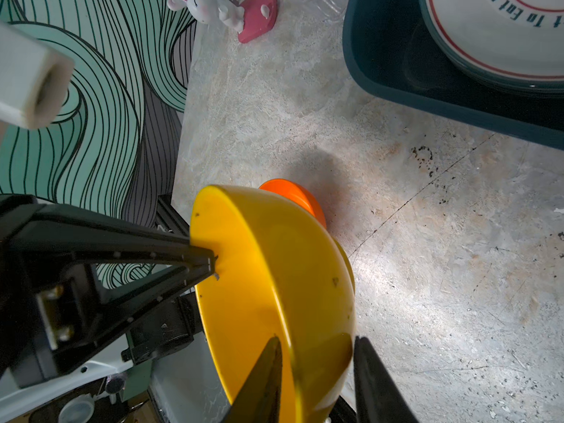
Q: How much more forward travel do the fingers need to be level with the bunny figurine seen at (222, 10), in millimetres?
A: 335 millimetres
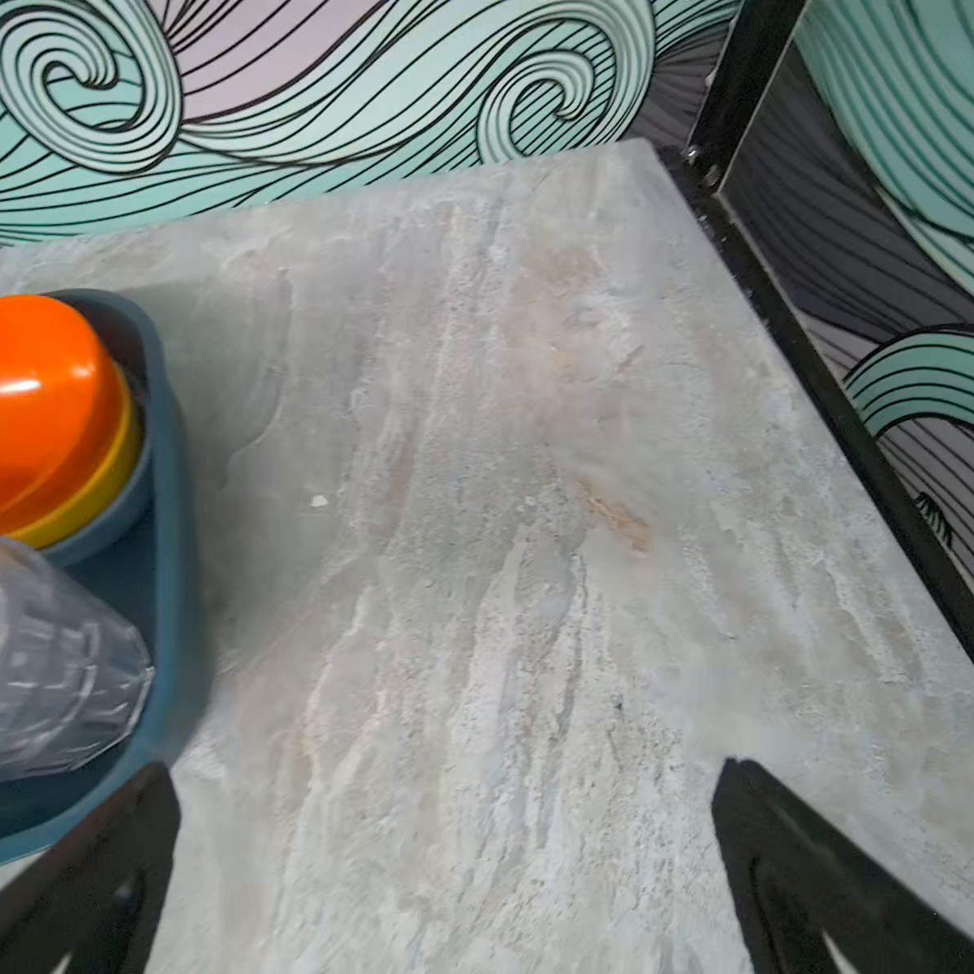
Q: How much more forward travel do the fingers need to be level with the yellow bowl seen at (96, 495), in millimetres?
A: 165 millimetres
